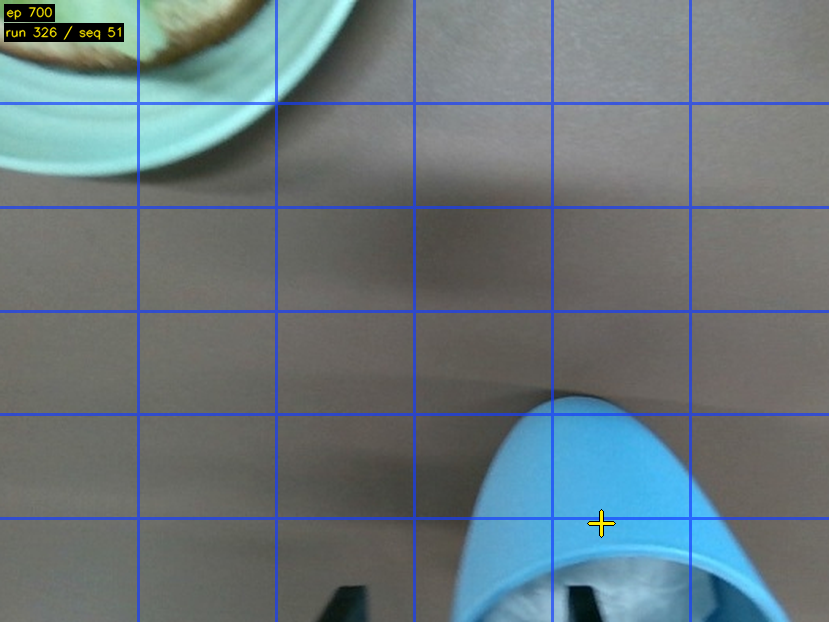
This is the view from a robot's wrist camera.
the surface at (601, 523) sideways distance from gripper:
0.031m right.
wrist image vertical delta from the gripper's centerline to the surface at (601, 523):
0.037m up.
